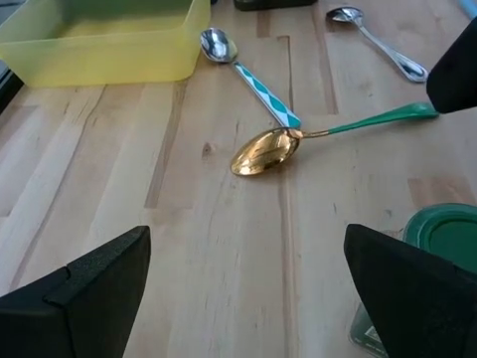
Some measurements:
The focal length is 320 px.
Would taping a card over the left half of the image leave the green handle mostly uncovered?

yes

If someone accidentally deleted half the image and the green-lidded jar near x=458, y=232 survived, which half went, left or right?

left

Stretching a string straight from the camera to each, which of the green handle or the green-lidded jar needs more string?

the green handle

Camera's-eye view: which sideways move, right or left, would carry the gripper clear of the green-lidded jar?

left

